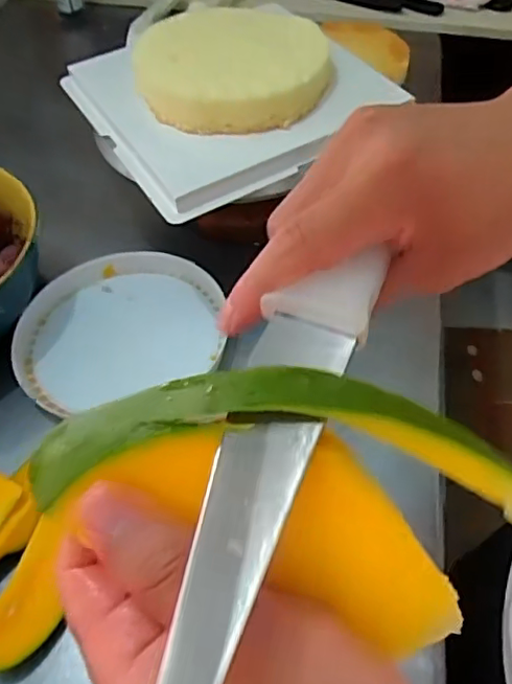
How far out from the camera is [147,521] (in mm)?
161

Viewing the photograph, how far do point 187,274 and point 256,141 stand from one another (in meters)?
0.163

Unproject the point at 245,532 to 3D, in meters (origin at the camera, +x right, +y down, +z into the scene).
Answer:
(-0.002, 0.044, 0.142)

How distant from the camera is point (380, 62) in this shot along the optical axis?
0.900 meters

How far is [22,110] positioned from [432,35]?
0.681 m

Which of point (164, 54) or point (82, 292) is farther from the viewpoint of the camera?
point (82, 292)

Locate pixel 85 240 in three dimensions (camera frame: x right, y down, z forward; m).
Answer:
(-0.194, -0.117, 0.691)

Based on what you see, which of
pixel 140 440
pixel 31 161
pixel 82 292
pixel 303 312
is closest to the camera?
pixel 140 440

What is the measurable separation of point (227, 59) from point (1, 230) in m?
0.296

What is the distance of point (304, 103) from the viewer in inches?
22.70

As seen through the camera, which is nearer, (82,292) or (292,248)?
(292,248)

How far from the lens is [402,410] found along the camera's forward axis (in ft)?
0.524

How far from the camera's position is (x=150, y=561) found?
0.154m

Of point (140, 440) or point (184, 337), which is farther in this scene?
point (184, 337)

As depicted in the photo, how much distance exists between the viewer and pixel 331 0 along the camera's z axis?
1.014 meters

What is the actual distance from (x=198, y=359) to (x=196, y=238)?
0.450 feet

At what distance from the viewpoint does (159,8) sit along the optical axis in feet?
3.311

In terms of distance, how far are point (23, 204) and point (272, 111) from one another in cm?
27.4

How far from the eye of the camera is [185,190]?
532mm

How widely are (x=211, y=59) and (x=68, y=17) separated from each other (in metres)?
0.607

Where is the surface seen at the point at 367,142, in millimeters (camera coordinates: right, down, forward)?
(37, -67, 199)

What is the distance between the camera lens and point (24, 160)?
0.849 m

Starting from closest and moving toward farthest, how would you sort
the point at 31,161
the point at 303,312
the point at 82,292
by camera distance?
the point at 303,312 < the point at 82,292 < the point at 31,161
